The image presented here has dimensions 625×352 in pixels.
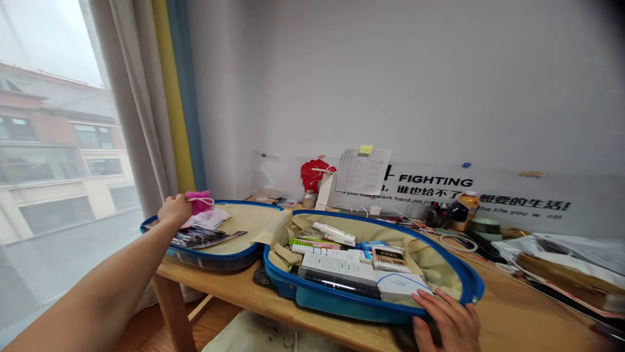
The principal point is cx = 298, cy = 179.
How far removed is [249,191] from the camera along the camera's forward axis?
102.1cm

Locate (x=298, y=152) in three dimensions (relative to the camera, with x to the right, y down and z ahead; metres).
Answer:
(0.000, -0.318, 1.386)

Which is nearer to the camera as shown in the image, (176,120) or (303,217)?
(303,217)

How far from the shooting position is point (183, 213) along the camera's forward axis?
1.312ft

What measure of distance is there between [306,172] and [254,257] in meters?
0.593

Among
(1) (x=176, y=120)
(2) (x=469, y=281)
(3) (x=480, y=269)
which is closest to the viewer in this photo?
(2) (x=469, y=281)

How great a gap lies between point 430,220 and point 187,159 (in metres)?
1.171

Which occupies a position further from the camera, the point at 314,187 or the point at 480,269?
the point at 314,187

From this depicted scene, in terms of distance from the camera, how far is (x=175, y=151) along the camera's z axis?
0.676m

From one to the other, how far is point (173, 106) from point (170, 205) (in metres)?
0.537

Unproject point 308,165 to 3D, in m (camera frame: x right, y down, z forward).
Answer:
(0.056, -0.103, 0.853)

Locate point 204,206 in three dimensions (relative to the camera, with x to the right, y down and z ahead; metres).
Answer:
(-0.308, 0.120, 0.507)

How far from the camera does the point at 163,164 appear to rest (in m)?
0.636

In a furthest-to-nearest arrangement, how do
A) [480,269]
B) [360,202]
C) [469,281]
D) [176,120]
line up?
[360,202] > [176,120] > [480,269] > [469,281]

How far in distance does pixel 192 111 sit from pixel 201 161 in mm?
315

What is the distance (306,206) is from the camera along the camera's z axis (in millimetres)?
857

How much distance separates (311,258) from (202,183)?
803 millimetres

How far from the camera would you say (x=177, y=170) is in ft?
2.304

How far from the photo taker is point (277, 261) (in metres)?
0.340

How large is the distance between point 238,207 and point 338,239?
1.381 feet

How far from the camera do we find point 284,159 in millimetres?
1150

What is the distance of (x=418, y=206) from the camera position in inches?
29.69

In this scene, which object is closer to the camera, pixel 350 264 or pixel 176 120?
pixel 350 264
